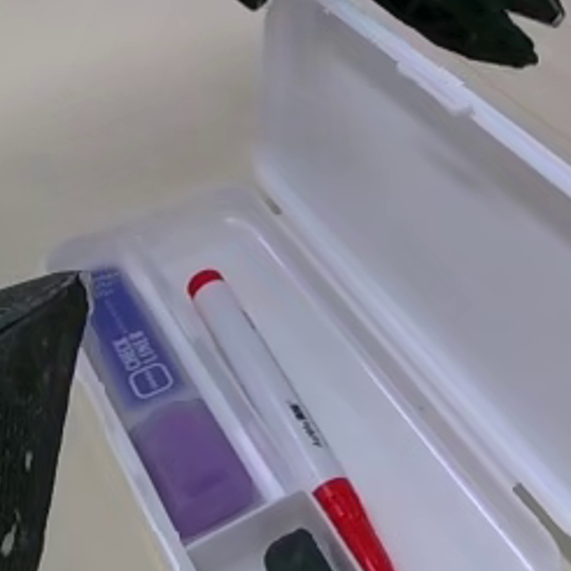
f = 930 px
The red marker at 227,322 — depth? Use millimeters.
approximately 326 mm
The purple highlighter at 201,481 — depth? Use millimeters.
approximately 275 mm
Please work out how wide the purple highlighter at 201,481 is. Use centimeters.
approximately 2.4 cm
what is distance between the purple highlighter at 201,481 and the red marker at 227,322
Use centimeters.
approximately 6.5 cm
